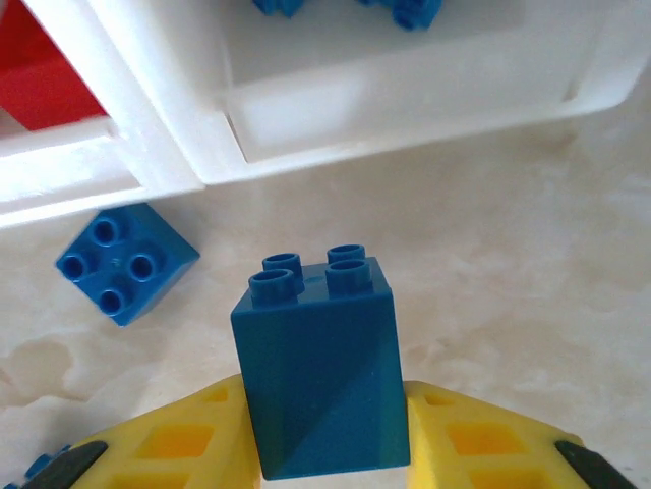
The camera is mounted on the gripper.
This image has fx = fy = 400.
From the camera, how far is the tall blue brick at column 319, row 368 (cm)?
7.7
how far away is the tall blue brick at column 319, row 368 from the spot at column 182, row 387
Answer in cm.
10.3
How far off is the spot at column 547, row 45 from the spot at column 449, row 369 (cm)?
11.1
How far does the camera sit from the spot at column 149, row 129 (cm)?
9.6
